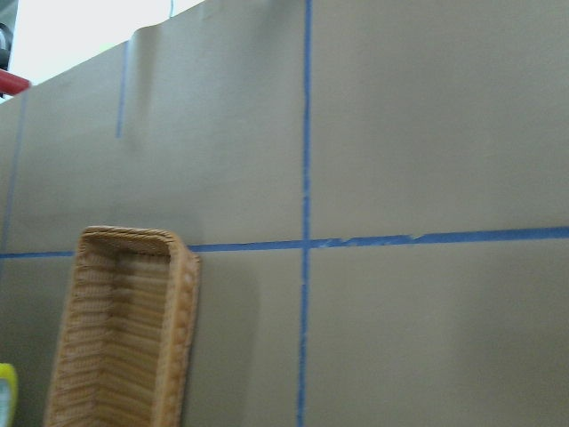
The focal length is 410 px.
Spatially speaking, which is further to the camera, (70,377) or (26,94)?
(26,94)

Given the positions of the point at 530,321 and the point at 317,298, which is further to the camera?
the point at 317,298

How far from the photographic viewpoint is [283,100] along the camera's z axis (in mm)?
546

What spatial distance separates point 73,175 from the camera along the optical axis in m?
0.818

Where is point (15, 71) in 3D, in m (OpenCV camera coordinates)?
(-0.868, -0.452, 1.315)

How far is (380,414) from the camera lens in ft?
1.357

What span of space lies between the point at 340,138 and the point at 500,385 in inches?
11.79

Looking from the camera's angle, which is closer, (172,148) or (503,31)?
(503,31)

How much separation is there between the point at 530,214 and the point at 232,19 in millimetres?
493

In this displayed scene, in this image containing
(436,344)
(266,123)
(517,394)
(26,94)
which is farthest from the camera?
(26,94)

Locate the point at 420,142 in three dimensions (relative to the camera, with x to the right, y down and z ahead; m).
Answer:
(0.142, -0.073, 0.433)

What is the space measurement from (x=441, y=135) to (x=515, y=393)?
0.248 m

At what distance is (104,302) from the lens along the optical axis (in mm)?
665

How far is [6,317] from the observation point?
0.883 m

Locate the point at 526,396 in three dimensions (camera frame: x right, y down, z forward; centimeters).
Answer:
(20.5, 15.6, 34.7)

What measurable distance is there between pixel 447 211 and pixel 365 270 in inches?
4.14

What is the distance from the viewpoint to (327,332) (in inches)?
18.08

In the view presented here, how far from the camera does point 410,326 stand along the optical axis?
411mm

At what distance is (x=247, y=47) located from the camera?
0.598m

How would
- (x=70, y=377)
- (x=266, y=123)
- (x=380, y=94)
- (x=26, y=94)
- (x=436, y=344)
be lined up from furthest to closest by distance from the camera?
1. (x=26, y=94)
2. (x=70, y=377)
3. (x=266, y=123)
4. (x=380, y=94)
5. (x=436, y=344)

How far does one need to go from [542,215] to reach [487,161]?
2.73 inches

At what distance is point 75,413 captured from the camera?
63.8 centimetres

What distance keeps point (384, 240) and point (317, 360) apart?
154 mm
